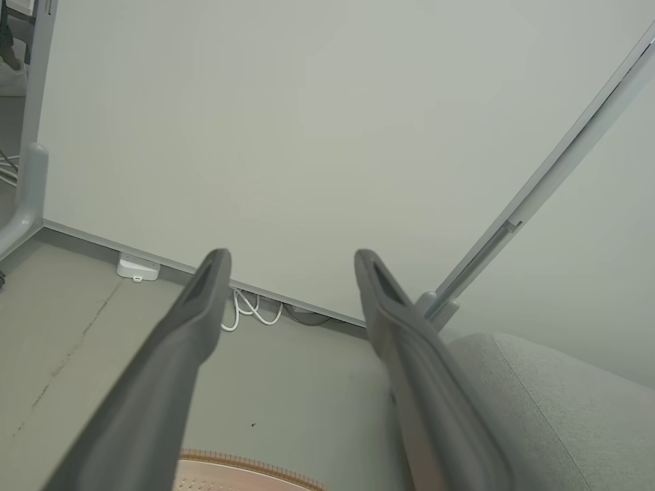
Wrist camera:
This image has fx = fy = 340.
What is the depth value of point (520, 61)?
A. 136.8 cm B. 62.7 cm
B
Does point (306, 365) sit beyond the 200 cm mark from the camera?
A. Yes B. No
B
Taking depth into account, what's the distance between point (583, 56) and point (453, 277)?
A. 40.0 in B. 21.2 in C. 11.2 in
B
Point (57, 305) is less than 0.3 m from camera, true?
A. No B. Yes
A
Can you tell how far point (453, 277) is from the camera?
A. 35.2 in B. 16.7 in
A
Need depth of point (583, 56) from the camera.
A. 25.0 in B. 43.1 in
A
